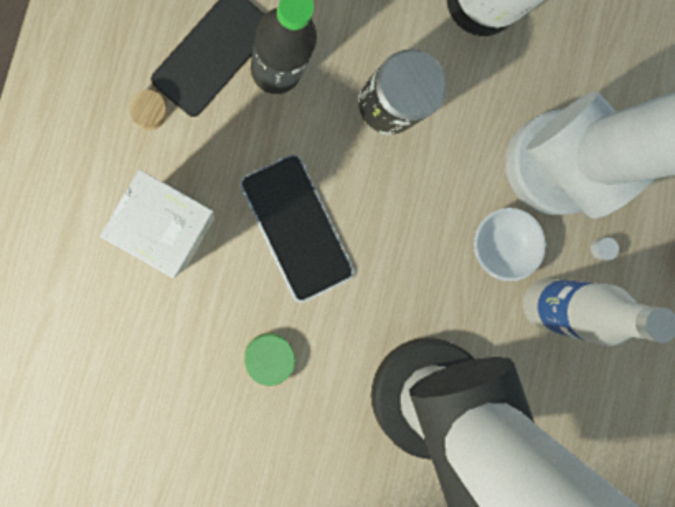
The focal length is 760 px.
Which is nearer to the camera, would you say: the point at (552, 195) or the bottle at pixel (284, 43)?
The bottle at pixel (284, 43).

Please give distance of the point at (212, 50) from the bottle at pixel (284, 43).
18.2 centimetres.

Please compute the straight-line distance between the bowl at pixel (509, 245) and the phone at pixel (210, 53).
40.9 centimetres.

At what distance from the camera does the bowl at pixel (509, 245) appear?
90.7 centimetres.

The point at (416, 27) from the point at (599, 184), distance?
27.8 centimetres.

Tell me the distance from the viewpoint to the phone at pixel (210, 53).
84.7 centimetres.

